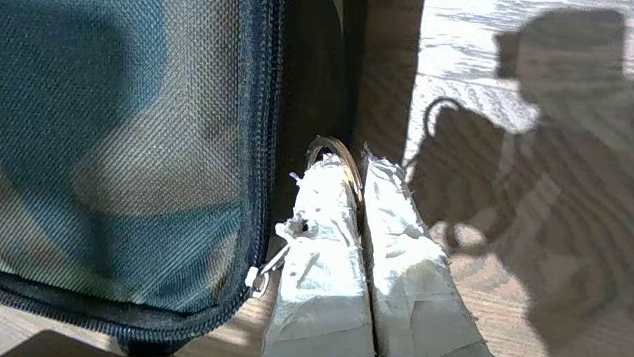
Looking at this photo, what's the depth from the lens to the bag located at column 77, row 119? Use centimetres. 14.1 cm.
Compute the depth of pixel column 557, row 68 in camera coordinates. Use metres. 0.255 m.
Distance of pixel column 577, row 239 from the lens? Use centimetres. 27.6 cm.
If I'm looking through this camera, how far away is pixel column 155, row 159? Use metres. 0.139 m.
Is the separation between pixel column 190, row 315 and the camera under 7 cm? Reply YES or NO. NO.
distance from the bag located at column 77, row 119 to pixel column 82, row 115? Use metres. 0.003 m.
